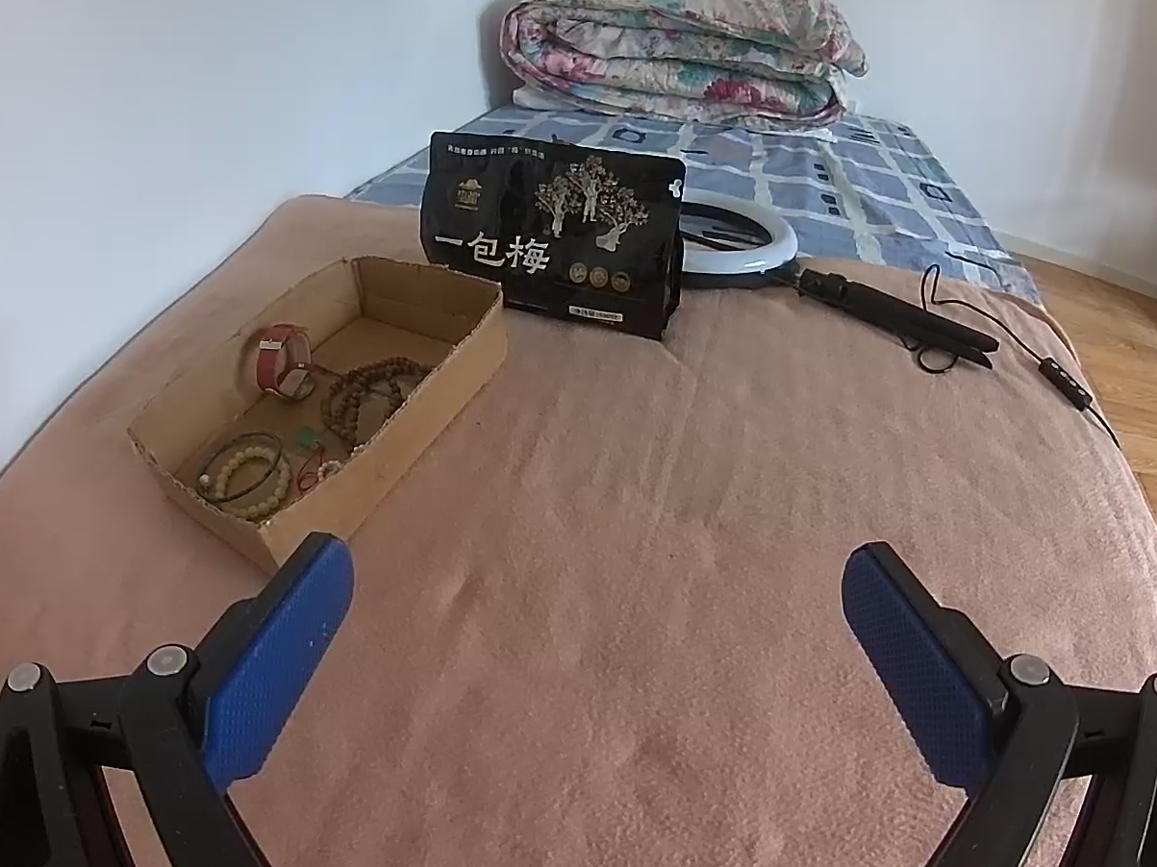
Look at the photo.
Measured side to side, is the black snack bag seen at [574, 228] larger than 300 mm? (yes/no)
No
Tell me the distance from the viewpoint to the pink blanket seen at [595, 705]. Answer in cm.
25.4 cm
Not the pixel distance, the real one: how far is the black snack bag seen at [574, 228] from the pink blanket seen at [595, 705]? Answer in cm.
36.3 cm
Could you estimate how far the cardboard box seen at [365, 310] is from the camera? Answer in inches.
20.0 in
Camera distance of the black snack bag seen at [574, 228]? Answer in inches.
19.1 in
